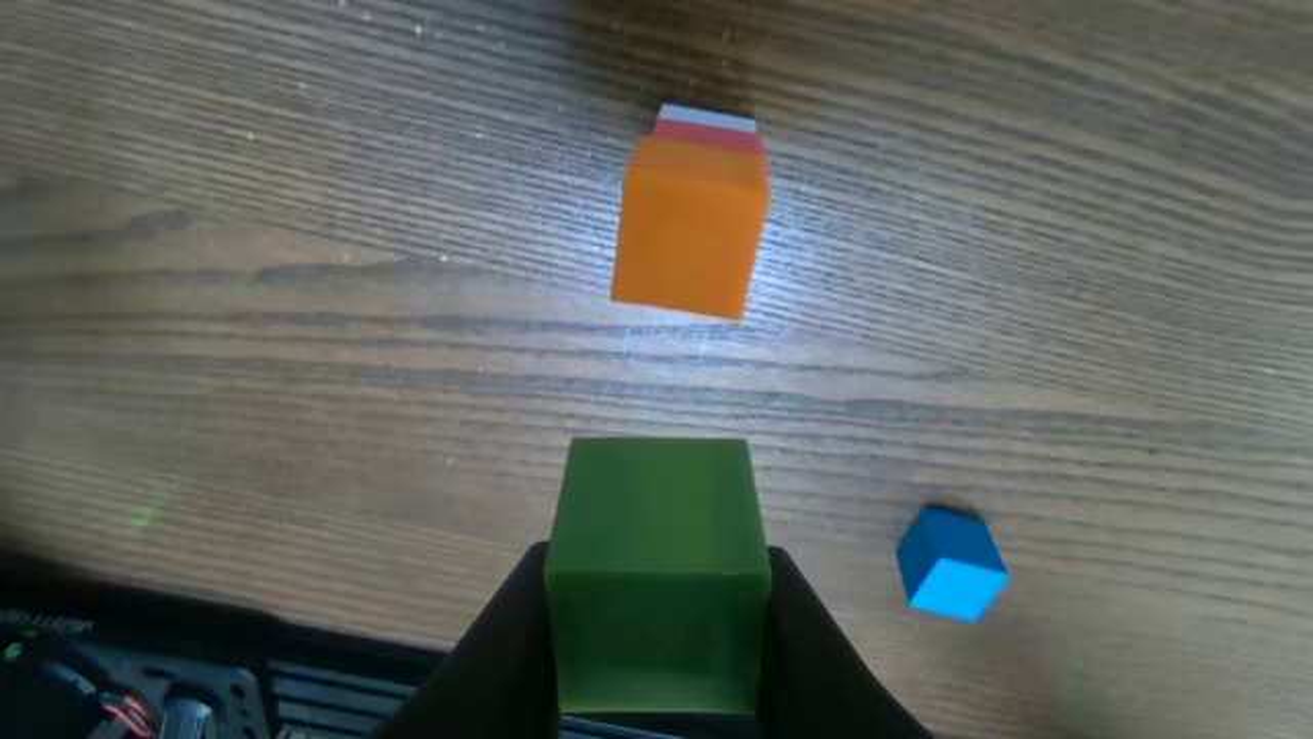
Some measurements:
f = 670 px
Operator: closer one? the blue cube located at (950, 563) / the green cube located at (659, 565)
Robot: The green cube is closest.
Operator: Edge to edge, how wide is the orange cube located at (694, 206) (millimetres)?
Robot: I'd estimate 25 millimetres.
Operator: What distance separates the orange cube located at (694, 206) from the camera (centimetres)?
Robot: 12.0 centimetres or so.
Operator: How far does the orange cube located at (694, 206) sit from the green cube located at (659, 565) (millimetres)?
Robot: Close to 69 millimetres.
